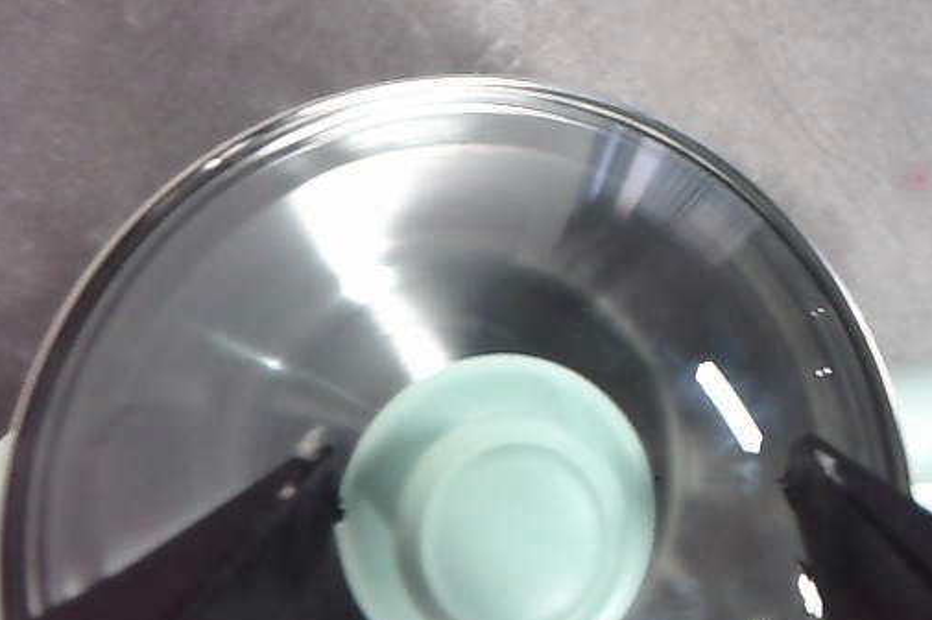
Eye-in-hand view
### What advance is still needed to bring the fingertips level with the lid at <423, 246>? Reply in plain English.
Only counting the approach direction, the lid at <423, 246> is forward of the fingertip plane by 4.2 cm.

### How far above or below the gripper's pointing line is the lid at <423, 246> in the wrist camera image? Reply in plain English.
From the hand camera's perspective, the lid at <423, 246> is offset from the gripper centerline by 2.0 cm up.

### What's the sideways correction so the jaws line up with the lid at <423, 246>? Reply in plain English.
For the fingers to line up with the lid at <423, 246>, the hand should shift 2.7 cm to the left.

